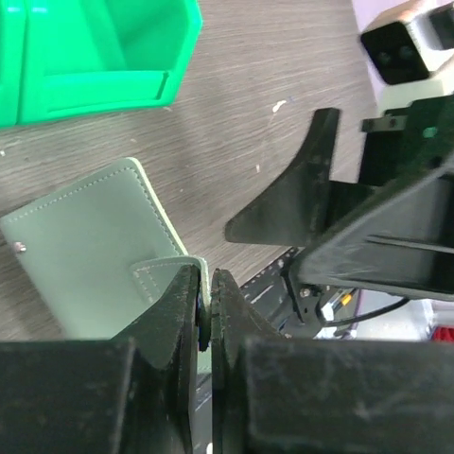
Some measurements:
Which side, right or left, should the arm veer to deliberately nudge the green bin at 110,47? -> left
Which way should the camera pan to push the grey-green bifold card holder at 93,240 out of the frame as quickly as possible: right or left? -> right
